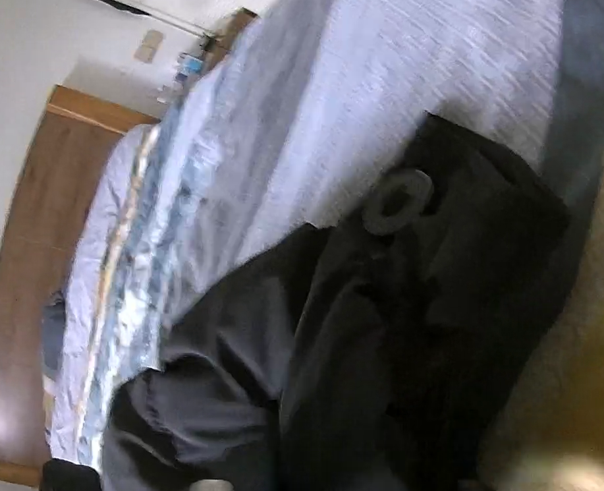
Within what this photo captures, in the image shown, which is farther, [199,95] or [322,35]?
[199,95]

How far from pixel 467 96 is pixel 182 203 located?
33.3 centimetres

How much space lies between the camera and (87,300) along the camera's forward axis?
4.117ft

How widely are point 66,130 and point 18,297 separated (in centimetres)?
72.8

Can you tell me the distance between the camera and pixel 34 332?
1.46 m

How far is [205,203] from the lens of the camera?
0.33 m

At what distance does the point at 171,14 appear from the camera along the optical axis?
63.62 inches

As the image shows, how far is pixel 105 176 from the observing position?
1356 mm

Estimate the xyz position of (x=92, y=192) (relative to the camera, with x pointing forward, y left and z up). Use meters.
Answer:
(1.554, 0.892, 0.252)

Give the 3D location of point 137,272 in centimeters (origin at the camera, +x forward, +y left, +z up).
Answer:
(59.9, 26.0, -3.6)

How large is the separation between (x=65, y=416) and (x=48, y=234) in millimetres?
742

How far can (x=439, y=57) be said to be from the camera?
0.455 ft

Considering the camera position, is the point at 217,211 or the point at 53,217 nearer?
the point at 217,211

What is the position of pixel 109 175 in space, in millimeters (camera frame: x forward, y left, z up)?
(1325, 692, 268)

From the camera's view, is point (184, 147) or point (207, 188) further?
point (184, 147)

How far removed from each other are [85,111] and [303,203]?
1.70 meters

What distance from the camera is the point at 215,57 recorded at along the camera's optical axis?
1462mm

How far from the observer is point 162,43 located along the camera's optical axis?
1682mm

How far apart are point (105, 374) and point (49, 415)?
112.6 cm

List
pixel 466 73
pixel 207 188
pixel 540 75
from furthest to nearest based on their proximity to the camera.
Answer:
pixel 207 188 → pixel 466 73 → pixel 540 75

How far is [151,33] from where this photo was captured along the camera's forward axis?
1.65 m

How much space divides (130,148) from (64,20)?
2.981 feet

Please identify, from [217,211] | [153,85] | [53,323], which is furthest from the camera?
[153,85]
